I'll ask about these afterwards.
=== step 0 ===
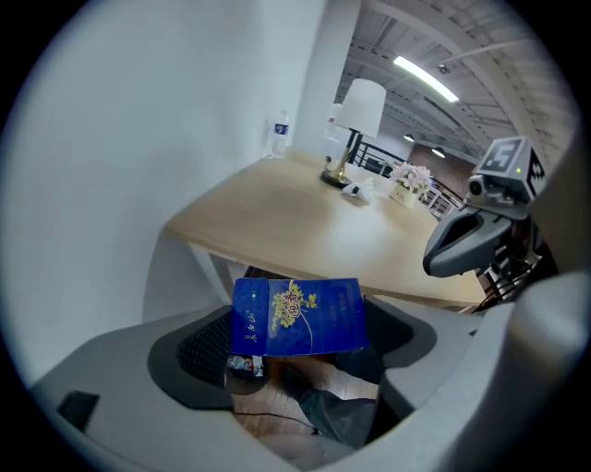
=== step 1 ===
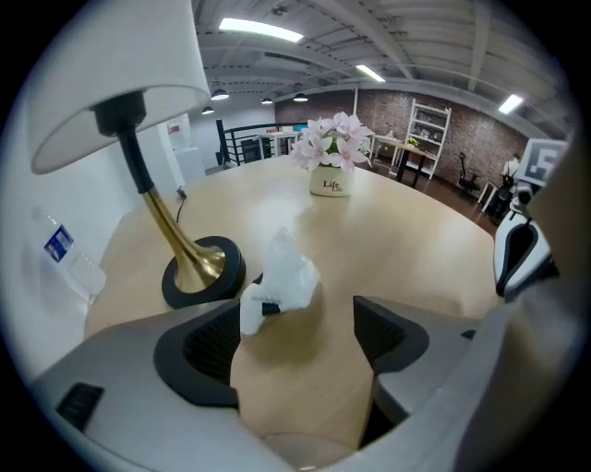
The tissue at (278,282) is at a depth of 13 cm.
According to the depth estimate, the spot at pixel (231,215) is 30 cm from the camera.
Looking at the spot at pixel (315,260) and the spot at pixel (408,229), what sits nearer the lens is the spot at pixel (315,260).
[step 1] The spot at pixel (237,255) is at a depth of 19 cm.
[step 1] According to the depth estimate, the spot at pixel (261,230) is 26 cm from the camera.
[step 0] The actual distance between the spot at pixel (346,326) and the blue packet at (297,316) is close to 4 cm.
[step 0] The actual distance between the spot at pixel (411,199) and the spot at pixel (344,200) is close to 39 cm.
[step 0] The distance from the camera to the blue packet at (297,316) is 10 cm.
